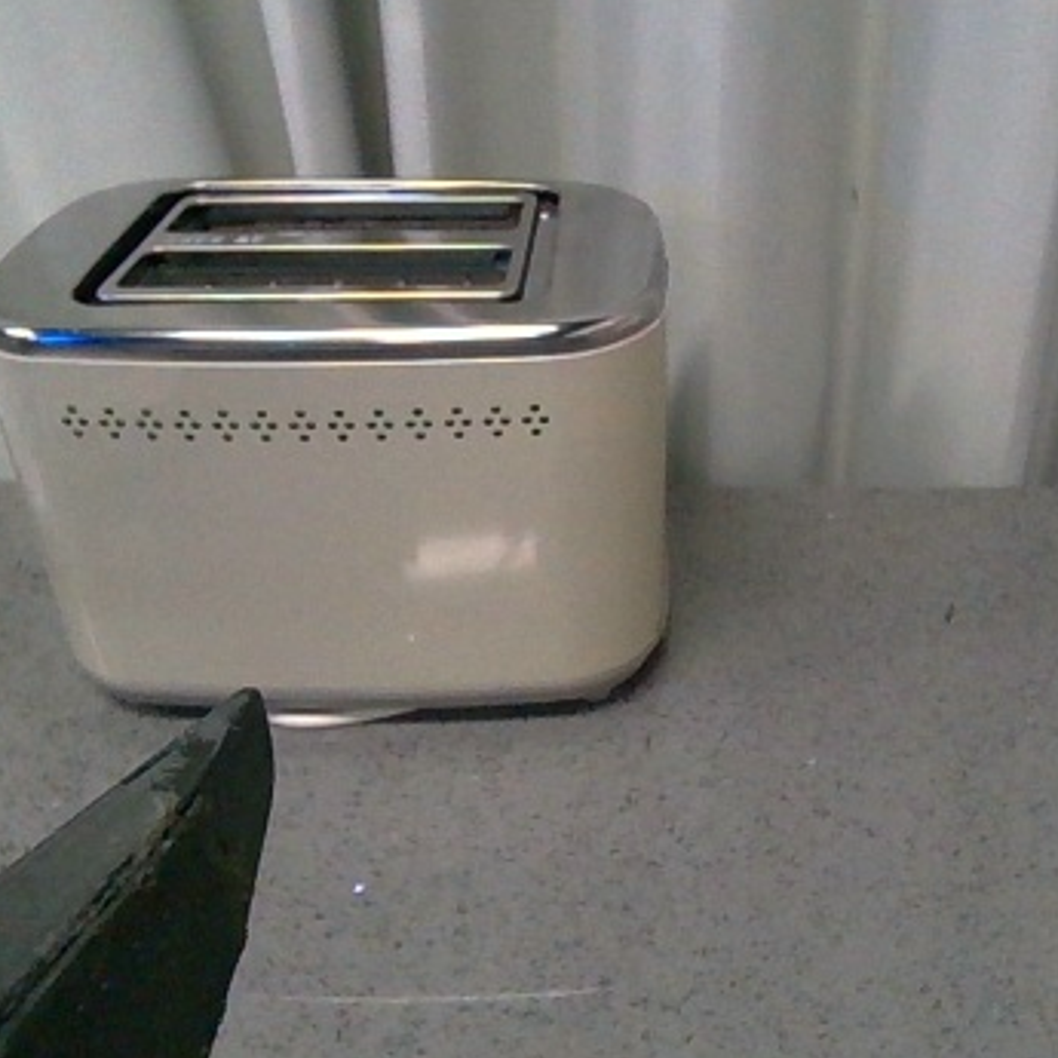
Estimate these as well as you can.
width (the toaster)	23.4 centimetres
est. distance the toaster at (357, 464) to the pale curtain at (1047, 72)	35.2 centimetres
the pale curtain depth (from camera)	54.7 centimetres
